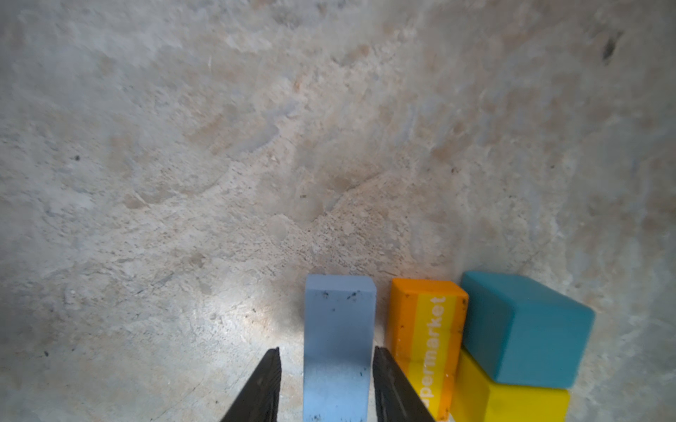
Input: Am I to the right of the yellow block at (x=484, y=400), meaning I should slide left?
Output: No.
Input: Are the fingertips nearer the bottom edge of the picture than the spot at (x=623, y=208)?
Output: Yes.
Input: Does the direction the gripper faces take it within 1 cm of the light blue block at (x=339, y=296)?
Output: No.
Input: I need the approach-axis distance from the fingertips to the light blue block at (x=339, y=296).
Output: 0.8 cm.
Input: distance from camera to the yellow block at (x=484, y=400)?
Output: 8.7 cm.
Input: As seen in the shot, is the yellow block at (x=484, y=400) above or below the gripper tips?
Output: Below.
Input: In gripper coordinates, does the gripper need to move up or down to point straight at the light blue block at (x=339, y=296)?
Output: Up.
